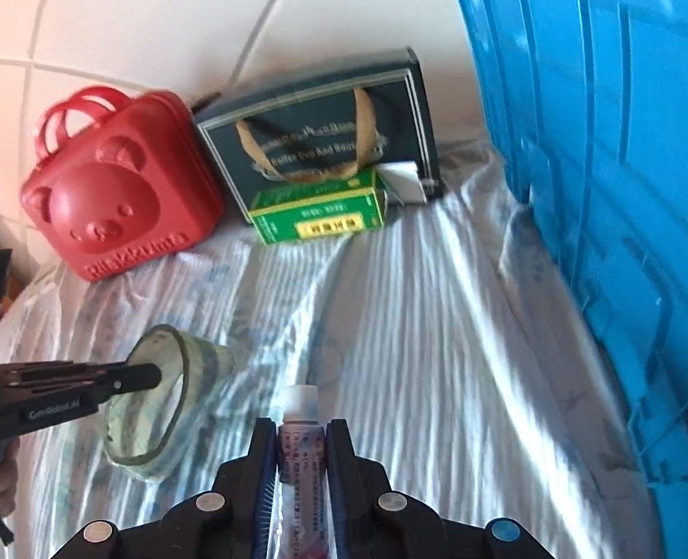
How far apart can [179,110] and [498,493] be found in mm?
538

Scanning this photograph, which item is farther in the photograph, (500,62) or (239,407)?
(239,407)

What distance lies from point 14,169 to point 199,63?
1.652 ft

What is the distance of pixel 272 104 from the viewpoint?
0.385 meters

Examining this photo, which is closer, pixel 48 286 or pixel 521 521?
pixel 521 521

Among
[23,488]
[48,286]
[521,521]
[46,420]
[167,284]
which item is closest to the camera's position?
[46,420]

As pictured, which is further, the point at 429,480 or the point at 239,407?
the point at 239,407

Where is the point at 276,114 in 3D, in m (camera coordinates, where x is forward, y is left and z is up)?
(0.394, 0.072, 0.192)

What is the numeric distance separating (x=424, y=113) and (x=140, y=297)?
0.442 metres

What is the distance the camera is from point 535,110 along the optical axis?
19.6 cm

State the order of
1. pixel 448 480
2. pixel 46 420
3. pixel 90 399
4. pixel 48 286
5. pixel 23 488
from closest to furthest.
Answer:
pixel 46 420
pixel 90 399
pixel 448 480
pixel 23 488
pixel 48 286

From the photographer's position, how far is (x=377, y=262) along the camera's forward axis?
15.40 inches

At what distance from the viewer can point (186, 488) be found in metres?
0.247

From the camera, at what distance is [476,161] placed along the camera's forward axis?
18.87 inches

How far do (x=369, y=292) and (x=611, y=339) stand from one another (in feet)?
0.744

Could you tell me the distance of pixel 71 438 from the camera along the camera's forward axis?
0.311m

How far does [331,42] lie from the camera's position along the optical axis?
52.2 centimetres

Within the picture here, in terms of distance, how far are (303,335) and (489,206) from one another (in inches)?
10.40

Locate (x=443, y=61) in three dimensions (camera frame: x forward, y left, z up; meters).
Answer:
(0.544, -0.177, 0.376)

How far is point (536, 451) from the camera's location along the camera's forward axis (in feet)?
0.676

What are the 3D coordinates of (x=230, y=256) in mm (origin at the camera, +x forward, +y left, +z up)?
(476, 148, 32)

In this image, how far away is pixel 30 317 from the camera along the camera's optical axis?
1.841ft

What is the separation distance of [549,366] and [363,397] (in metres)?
0.150
